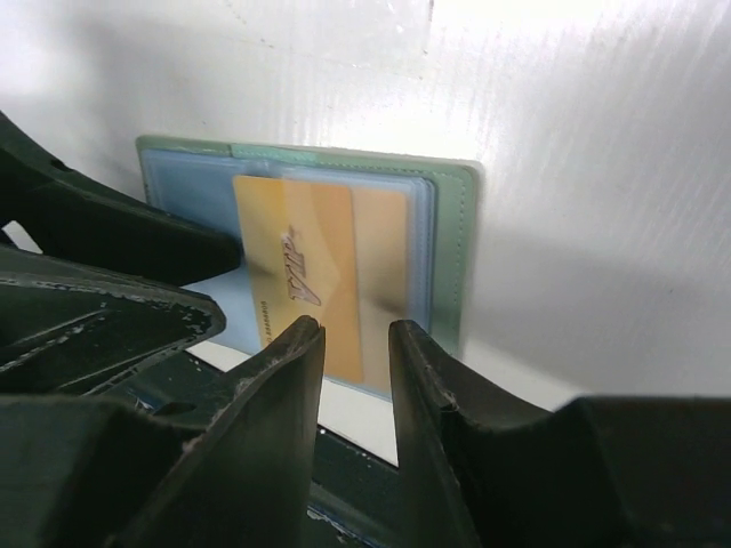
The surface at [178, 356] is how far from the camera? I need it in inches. 10.6
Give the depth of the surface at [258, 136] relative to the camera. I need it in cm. 17.7
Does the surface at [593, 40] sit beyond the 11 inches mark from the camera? No.
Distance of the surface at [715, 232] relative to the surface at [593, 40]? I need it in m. 0.061
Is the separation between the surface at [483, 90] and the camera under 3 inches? No.
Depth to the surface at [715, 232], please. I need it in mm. 119
